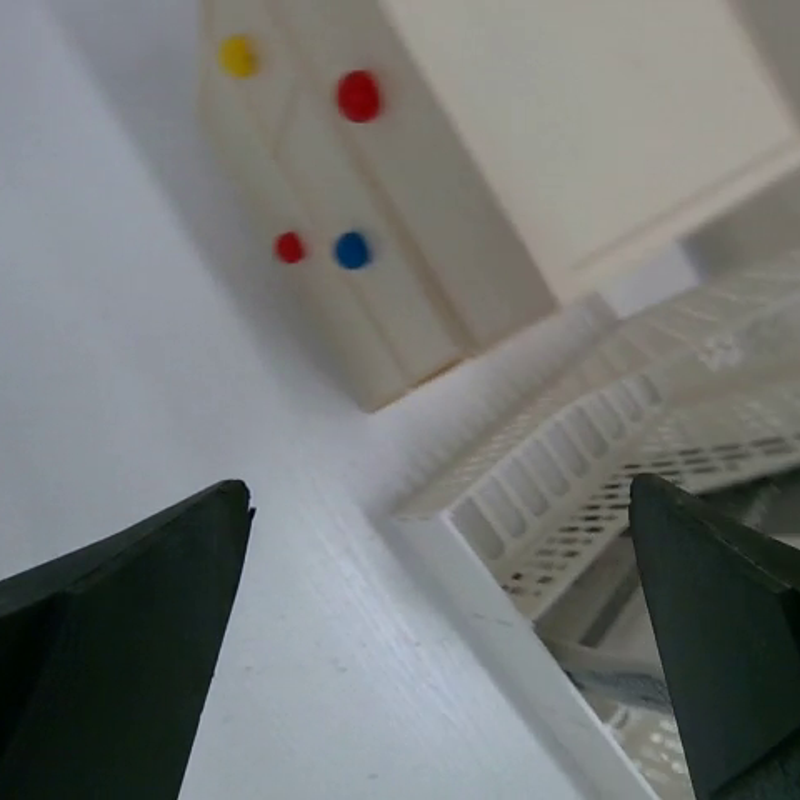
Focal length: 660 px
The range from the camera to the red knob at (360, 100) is 25.2cm.
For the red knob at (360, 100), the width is 1.7cm.
